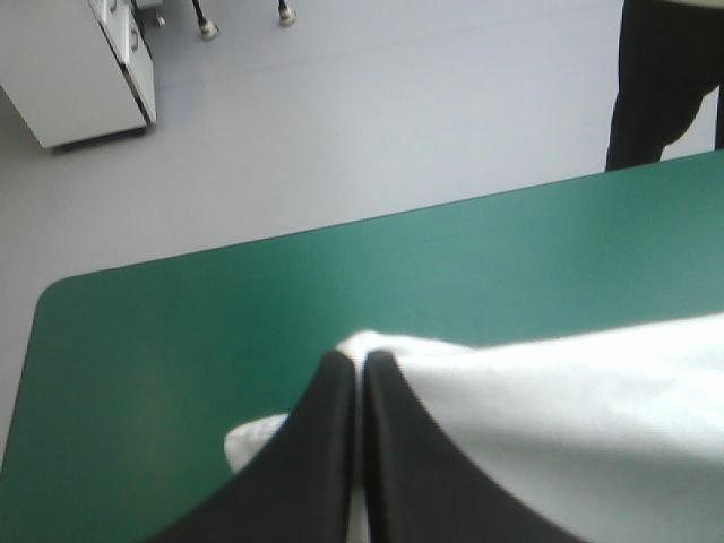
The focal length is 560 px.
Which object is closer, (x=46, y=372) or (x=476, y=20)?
(x=46, y=372)

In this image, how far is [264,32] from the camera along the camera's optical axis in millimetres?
2265

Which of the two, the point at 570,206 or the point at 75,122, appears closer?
the point at 570,206

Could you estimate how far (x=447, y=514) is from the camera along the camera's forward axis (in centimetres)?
6.3

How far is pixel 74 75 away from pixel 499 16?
1502 millimetres

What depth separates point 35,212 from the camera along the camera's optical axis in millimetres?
1806

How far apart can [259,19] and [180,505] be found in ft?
7.140

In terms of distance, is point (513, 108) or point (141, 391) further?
point (513, 108)

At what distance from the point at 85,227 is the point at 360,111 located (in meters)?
0.954

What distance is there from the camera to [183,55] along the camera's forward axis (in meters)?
2.235

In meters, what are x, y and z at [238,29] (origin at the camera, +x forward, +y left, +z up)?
(2.299, 0.486, 0.874)

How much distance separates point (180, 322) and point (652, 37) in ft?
2.359

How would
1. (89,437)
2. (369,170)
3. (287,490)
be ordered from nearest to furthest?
1. (287,490)
2. (89,437)
3. (369,170)

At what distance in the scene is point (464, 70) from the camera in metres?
1.969

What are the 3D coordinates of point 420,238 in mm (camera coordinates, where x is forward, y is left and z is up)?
(654, -74, 6)

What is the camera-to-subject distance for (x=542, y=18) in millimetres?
2092

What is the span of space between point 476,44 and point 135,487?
1.913 m

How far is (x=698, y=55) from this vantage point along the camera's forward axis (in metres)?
0.754

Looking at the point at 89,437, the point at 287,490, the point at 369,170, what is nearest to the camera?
the point at 287,490

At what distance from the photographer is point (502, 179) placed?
164.7 cm

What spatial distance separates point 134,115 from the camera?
188.6cm

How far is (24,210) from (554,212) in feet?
5.724

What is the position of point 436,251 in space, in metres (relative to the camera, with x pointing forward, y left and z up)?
(0.638, -0.090, -0.009)
